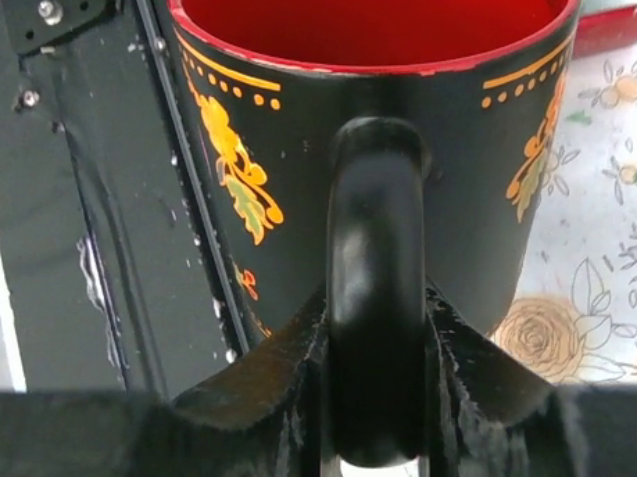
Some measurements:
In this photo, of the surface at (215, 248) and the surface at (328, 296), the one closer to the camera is the surface at (328, 296).
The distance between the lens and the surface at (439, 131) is 12.4 cm.
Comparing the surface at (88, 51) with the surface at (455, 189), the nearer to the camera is the surface at (455, 189).
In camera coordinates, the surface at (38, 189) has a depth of 36.9 cm.
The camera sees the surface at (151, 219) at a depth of 34.3 cm.
